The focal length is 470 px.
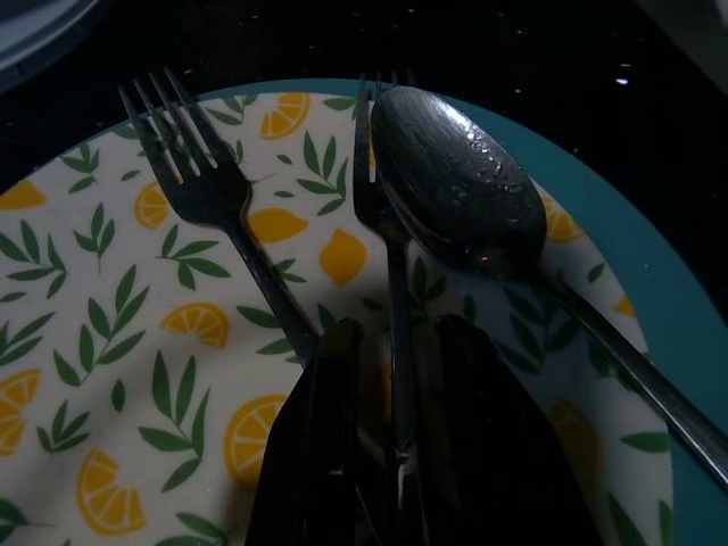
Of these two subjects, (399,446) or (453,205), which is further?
(453,205)

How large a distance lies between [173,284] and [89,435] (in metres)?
0.04

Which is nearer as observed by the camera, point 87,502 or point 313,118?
point 87,502

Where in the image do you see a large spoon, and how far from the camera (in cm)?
(455, 193), 11.7 cm

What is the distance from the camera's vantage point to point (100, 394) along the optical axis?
11.3 cm

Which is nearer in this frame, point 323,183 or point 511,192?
point 511,192

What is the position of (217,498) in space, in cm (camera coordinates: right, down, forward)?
(-3.3, 5.2, 10.1)

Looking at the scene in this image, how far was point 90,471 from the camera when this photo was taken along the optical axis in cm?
10.4

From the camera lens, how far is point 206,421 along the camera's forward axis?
0.11 m

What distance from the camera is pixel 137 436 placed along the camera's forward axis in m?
0.11

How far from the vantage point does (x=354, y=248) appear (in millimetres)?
132

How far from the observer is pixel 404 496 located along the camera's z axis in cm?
7.6

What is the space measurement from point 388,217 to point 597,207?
6.0 centimetres

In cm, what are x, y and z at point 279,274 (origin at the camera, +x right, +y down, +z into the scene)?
(-2.4, 0.3, 13.0)

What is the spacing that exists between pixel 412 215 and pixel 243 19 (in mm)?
173

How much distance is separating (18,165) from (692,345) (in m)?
0.23

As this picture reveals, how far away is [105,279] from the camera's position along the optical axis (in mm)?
129

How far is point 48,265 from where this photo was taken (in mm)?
130
